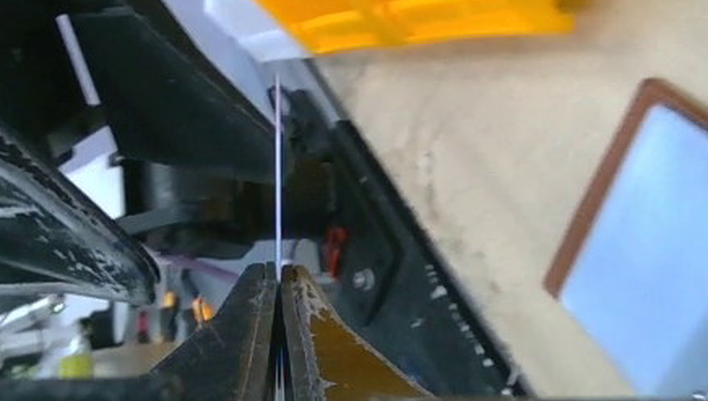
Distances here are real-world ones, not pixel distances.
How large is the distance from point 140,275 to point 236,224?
0.920ft

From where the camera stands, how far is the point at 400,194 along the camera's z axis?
17.80 inches

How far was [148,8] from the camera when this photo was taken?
7.88 inches

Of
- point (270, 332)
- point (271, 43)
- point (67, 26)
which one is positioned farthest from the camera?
point (271, 43)

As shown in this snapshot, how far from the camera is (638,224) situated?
0.891 ft

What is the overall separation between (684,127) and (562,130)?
0.220ft

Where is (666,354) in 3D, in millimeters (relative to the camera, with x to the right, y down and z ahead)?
(110, 54, 262)

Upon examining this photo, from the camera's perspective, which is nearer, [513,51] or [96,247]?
[96,247]

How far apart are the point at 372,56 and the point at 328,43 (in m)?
0.038

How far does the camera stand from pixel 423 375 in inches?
16.62

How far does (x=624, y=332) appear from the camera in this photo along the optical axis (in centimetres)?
27.9

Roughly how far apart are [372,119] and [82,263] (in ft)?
1.078

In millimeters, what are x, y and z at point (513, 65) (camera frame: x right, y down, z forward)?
(76, -65, 344)

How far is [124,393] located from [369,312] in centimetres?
43.9

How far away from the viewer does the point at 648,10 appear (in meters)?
0.273

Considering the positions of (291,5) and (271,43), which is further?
(271,43)

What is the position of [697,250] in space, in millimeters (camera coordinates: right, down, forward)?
(116, 17, 251)

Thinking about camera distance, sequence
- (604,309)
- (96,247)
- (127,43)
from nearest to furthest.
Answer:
(96,247), (127,43), (604,309)

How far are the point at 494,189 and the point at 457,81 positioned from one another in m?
0.066

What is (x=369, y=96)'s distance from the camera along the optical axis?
1.584 feet

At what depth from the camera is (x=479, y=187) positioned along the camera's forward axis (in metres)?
0.374

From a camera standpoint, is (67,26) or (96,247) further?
(67,26)

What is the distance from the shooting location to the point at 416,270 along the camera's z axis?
427 mm
